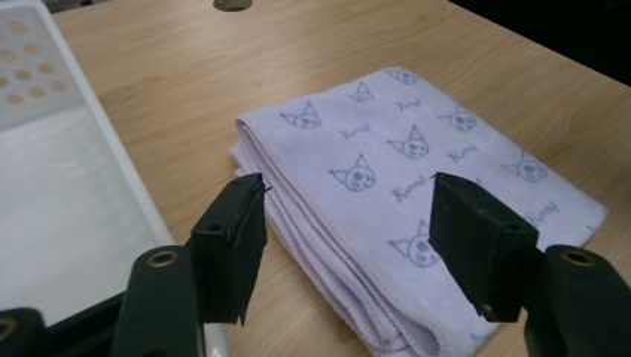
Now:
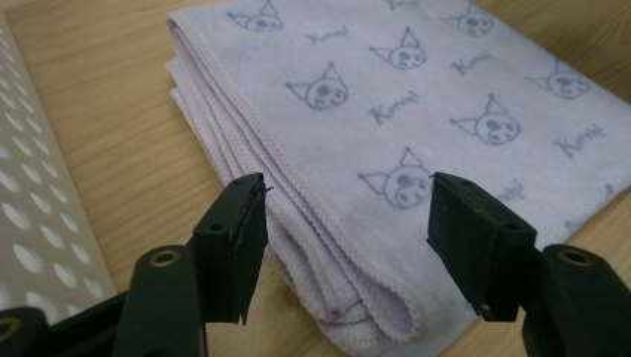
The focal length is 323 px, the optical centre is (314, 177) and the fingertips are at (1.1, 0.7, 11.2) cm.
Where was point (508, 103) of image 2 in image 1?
[490, 186]
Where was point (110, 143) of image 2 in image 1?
[189, 212]
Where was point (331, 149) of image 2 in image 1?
[367, 222]
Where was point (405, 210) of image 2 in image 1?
[425, 268]
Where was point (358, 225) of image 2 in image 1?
[393, 279]
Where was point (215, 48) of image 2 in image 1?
[276, 143]
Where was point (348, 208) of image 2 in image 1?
[385, 267]
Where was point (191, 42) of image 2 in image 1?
[258, 139]
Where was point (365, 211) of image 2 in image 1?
[396, 269]
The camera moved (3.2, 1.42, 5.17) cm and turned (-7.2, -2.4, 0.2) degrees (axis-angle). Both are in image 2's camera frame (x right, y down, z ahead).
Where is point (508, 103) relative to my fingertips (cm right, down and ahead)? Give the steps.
Same point in image 1: (490, 186)
Lens distortion: small
With the camera's turn undone = (490, 186) rotated by (7.2, 2.4, -0.2) degrees = (509, 144)
Shift in y = 144 − 103 = 41 px
Pixels from centre = 144 − 177 = -33 px
Depth = (focal length × move down − pixels from centre × move ahead) / shift = (323 × 1.42 − (-33) × 5.17) / 41 = (458.66 − (-170.61)) / 41 = 629.27 / 41 = 15.3 cm
Right of the camera = (x − centre x) × depth / focal length = (508 − 314) × 15.3 / 323 = 9.2 cm
Down from the camera = (y − centre y) × depth / focal length = (103 − 177) × 15.3 / 323 = -3.5 cm
Offset = (right, down, depth) − fingertips = (9.2, -3.5, 15.3) − (1.1, 0.7, 11.2) = (8.1, -4.2, 4.1) cm
Would closing now pinch that exact spot? no
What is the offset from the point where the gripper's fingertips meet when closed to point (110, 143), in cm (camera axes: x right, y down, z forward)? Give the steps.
Same point in image 1: (189, 212)
Lens distortion: small
With the camera's turn undone = (189, 212) rotated by (7.2, 2.4, -0.2) degrees = (205, 171)
Shift in x = 205 − 110 = 95 px
Pixels from centre = 205 − 314 = -109 px
Depth = (focal length × move right − pixels from centre × move ahead) / shift = (323 × 3.2 − (-109) × 5.17) / 95 = (1033.6 − (-563.53)) / 95 = 1597.13 / 95 = 16.8 cm
Right of the camera = (x − centre x) × depth / focal length = (110 − 314) × 16.8 / 323 = -10.6 cm
Down from the camera = (y − centre y) × depth / focal length = (143 − 177) × 16.8 / 323 = -1.8 cm
Offset = (right, down, depth) − fingertips = (-10.6, -1.8, 16.8) − (1.1, 0.7, 11.2) = (-11.7, -2.5, 5.6) cm
Would closing now pinch that exact spot? no
